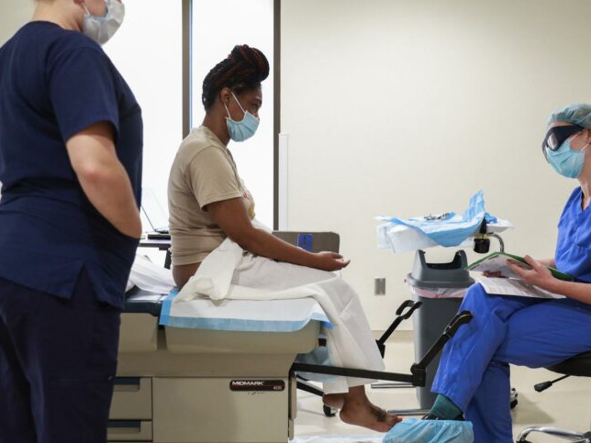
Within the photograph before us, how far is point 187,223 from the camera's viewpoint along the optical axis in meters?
2.32

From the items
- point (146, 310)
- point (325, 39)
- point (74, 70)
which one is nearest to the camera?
point (74, 70)

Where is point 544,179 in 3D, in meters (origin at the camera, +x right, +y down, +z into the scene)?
(1.71, -0.29, 4.86)

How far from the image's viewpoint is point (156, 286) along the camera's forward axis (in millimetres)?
2402

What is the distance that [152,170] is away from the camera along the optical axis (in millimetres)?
5031

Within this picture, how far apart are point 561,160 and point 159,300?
143 centimetres

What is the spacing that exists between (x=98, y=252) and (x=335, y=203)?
359 centimetres

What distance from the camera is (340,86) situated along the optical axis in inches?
190

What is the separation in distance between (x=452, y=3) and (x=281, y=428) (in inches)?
138

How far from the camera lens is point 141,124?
1437mm

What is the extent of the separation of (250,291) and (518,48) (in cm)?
340

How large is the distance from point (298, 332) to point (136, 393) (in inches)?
22.9

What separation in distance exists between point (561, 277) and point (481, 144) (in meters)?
2.70

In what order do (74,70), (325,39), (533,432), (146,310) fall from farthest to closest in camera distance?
1. (325,39)
2. (533,432)
3. (146,310)
4. (74,70)

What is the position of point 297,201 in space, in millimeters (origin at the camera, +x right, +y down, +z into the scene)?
(16, -138, 4874)

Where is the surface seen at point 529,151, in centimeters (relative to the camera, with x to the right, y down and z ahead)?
(160, -48, 485)

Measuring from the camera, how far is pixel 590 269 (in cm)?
232

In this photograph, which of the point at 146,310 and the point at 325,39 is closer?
the point at 146,310

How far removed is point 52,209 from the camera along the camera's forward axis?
1.29 m

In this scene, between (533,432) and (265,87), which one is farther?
(265,87)

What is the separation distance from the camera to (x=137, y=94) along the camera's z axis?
4.99 m

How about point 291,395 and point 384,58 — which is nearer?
point 291,395

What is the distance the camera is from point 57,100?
49.2 inches
